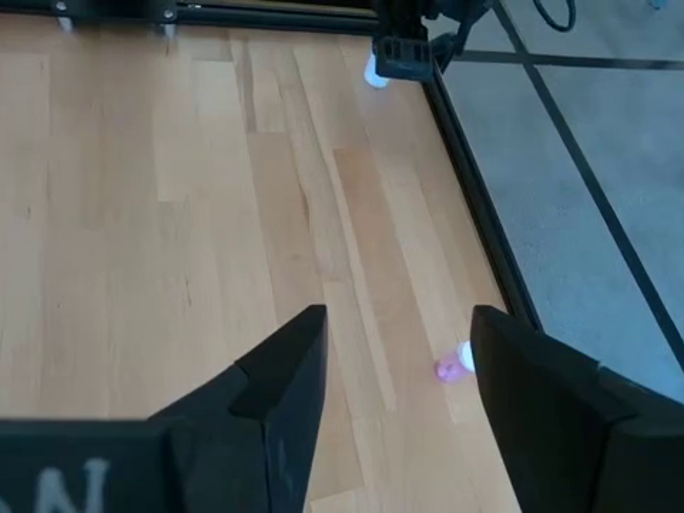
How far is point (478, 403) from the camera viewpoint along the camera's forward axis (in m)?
0.43

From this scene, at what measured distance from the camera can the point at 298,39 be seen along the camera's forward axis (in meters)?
0.59

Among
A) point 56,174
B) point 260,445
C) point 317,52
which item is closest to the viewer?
point 260,445

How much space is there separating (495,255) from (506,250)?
0.048ft

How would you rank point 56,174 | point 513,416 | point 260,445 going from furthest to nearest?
point 56,174 → point 513,416 → point 260,445

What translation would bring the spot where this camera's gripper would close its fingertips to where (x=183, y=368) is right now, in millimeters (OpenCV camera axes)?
(-145, 76, 276)

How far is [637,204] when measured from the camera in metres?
1.92

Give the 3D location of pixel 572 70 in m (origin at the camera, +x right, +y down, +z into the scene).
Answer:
(1.152, -0.930, 2.238)

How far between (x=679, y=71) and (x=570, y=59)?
29.54 inches

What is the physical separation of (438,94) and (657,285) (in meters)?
1.63

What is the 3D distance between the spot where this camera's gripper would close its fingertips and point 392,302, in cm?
35.3

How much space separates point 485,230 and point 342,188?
169 mm

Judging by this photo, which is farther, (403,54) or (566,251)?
(566,251)

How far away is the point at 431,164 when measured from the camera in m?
0.55

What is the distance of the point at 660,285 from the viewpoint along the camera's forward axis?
175.1 centimetres

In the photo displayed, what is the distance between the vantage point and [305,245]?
464mm

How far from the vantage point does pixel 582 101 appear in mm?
2146

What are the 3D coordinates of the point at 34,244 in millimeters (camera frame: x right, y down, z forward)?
(-267, -11, 400)

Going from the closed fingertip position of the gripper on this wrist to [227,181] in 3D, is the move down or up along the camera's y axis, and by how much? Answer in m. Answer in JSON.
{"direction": "up", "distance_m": 0.095}

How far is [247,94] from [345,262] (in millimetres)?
234

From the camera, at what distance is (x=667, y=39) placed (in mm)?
2616

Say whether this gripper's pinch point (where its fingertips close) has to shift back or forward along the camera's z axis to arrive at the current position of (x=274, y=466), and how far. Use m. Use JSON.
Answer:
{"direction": "back", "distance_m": 0.039}

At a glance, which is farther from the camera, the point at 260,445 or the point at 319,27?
the point at 319,27

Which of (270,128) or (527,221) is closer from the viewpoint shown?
(270,128)

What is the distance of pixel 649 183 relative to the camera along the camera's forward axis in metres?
2.00

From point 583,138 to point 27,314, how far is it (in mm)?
2209

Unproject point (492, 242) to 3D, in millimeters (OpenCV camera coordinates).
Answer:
(169, -15, 509)
